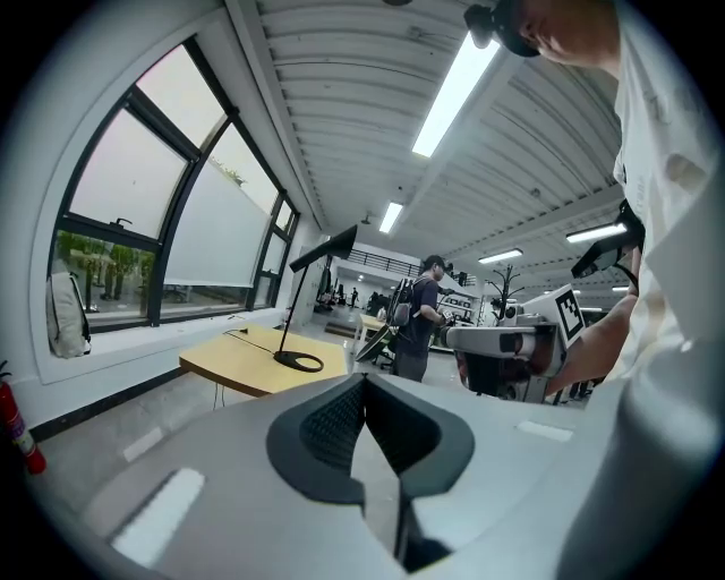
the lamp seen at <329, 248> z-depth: 2.2 feet
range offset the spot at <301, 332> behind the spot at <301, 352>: 8.9 feet
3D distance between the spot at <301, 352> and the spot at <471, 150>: 8.0 feet
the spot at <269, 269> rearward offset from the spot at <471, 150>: 5.5 feet
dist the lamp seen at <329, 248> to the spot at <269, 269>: 9.4 feet
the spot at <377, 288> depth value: 17.3 feet
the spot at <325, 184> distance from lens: 9.1 feet
